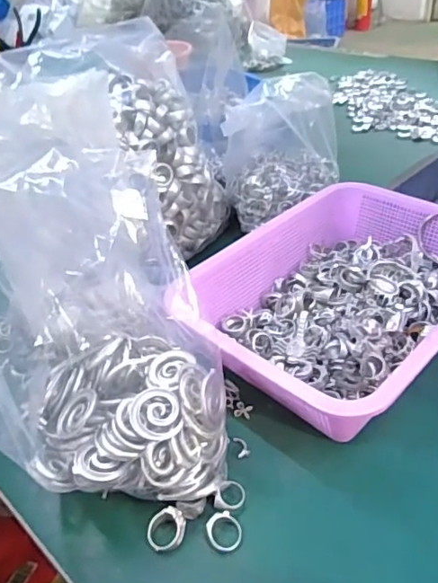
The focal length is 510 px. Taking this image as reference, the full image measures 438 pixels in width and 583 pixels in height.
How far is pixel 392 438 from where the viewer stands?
411mm

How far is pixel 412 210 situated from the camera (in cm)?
55.8

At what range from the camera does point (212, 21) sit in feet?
4.096

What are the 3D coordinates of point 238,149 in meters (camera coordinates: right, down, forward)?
(0.024, -0.174, 0.624)

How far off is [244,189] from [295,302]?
0.613 ft

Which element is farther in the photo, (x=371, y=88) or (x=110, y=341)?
(x=371, y=88)

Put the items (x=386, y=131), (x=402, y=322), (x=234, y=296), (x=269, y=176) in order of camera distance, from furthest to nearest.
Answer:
(x=386, y=131) > (x=269, y=176) > (x=234, y=296) > (x=402, y=322)

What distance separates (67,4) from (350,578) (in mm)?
1371

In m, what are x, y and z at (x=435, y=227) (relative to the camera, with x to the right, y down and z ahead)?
(0.231, -0.068, 0.538)

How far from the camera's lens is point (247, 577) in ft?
1.142

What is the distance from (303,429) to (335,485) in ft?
0.185

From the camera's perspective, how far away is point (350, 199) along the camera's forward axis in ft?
1.958

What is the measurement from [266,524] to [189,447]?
0.079 meters

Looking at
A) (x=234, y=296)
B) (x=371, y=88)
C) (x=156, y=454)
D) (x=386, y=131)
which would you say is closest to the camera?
(x=156, y=454)

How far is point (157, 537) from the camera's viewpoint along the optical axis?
0.372m

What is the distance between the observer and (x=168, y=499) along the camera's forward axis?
0.371 metres

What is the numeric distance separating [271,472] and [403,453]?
10.4 cm

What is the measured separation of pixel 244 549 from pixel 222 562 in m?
0.017

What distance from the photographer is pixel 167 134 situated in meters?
0.553

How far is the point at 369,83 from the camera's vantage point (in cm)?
105.4

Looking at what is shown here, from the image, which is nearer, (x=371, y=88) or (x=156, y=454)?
(x=156, y=454)

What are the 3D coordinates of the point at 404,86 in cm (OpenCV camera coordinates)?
(38.1, -42.2, 103.2)

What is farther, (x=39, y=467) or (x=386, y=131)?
(x=386, y=131)
